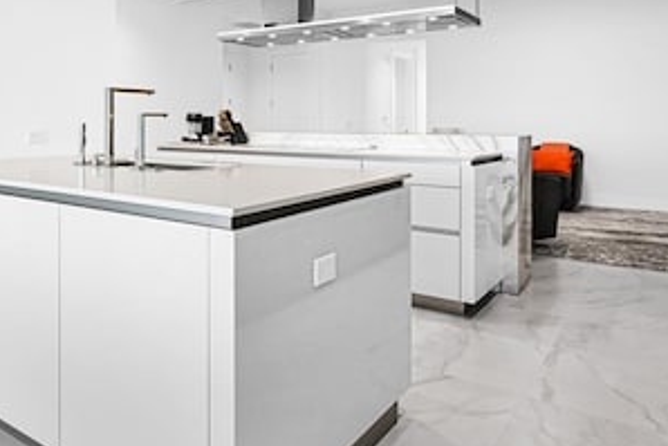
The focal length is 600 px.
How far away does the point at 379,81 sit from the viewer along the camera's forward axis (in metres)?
9.27

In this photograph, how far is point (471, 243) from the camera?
355cm

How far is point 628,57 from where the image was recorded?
7749 millimetres

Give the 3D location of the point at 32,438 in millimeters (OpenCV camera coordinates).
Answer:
(-934, 659, 1829)

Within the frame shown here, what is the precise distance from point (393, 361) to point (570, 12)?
6.97 metres

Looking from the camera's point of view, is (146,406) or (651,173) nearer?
(146,406)

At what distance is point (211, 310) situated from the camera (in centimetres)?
139

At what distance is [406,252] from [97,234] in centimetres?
111

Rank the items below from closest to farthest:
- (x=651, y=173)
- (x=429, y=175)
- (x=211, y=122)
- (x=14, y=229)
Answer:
(x=14, y=229) → (x=429, y=175) → (x=211, y=122) → (x=651, y=173)

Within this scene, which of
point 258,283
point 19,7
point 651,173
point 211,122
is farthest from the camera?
point 651,173

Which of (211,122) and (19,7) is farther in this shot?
(211,122)

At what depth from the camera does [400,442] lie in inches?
88.5

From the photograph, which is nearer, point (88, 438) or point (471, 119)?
point (88, 438)

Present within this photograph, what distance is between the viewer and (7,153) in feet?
9.05

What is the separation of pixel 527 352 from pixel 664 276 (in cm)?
209

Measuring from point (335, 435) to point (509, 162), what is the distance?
2.67m

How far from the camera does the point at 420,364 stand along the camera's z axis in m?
2.96

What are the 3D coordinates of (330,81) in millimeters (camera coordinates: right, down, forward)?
(-96, -2206, 9293)

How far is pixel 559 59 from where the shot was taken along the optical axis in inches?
316

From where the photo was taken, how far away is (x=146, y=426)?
1541 millimetres

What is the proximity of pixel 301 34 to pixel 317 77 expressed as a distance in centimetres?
480

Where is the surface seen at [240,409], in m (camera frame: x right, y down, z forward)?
(-0.22, 0.41, 1.41)

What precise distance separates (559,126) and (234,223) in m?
7.60
